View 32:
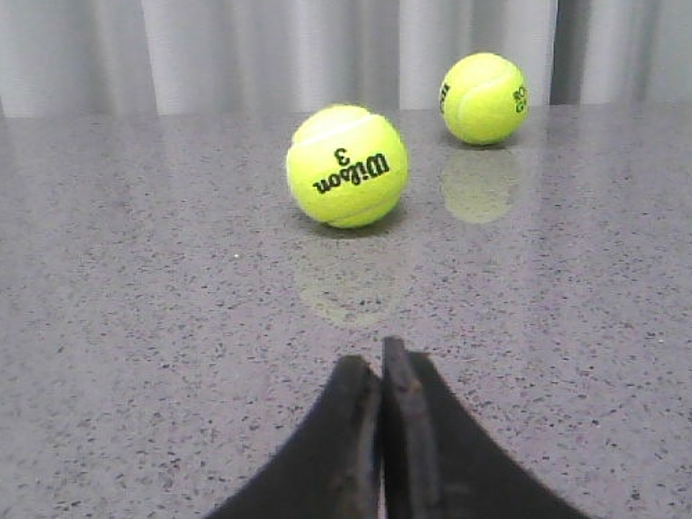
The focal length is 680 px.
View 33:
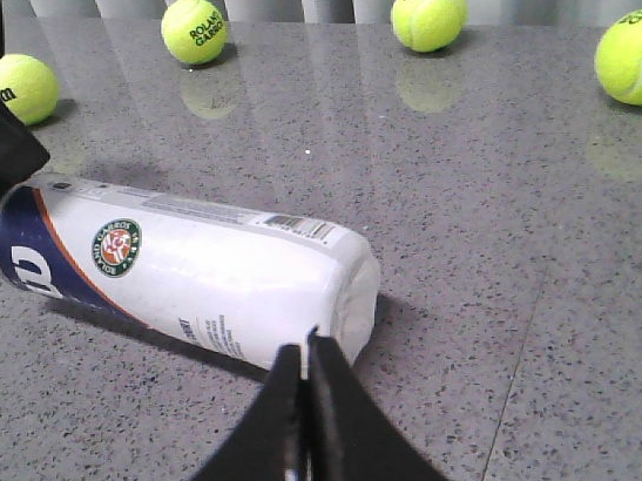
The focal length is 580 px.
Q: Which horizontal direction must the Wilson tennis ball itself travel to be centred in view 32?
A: Left
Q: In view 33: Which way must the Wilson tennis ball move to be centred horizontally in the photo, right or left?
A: Right
